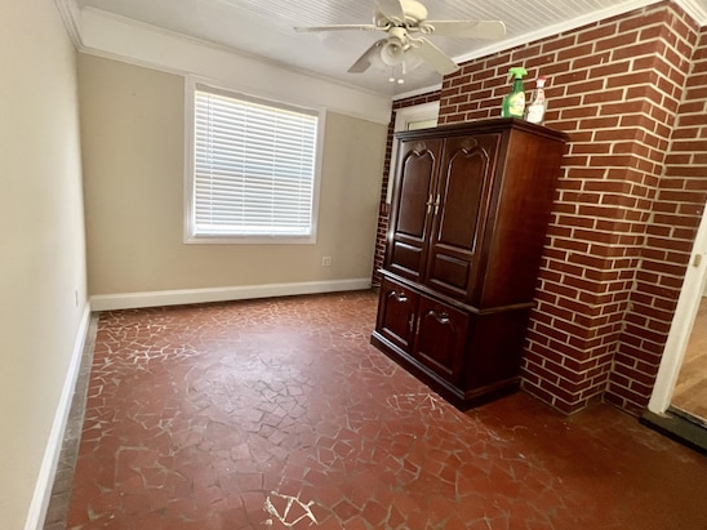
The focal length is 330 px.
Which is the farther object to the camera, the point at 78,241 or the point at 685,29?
the point at 78,241

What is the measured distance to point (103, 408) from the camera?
75.2 inches

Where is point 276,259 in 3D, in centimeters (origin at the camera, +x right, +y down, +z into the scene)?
(-89, -6, 397)

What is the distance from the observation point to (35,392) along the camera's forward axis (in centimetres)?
137

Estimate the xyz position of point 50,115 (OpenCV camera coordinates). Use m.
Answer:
(-1.51, -0.75, 1.72)

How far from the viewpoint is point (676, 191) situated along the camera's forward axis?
200 cm

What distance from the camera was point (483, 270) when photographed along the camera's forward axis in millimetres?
2011

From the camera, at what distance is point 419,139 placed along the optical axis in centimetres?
242

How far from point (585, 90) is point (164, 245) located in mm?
3667

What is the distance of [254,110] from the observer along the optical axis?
3.51m

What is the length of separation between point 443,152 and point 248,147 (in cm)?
222

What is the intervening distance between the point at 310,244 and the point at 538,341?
106 inches

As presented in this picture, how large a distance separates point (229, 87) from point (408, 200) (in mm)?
2177

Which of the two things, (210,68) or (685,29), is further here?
(210,68)

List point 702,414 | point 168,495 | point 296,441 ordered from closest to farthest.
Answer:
point 168,495, point 296,441, point 702,414

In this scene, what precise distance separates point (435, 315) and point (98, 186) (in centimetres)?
304

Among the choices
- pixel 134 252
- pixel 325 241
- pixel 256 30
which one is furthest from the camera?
pixel 325 241

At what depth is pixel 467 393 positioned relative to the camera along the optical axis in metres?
2.14

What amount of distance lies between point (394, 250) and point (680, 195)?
6.08ft

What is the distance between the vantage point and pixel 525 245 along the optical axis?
2.14 m

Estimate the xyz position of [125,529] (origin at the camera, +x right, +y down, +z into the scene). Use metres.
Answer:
(-0.84, 0.98, 1.27)

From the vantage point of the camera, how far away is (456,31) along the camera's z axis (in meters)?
1.76

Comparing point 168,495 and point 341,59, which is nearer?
point 168,495
